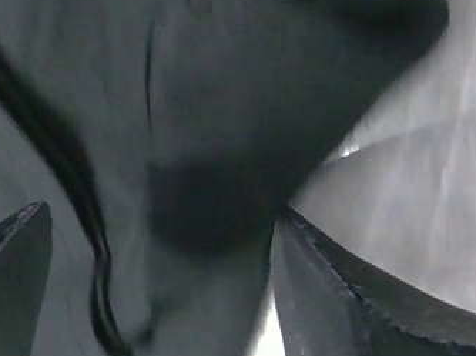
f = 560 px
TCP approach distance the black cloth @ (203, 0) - 3.1cm
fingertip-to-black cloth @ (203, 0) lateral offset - 1.1cm right
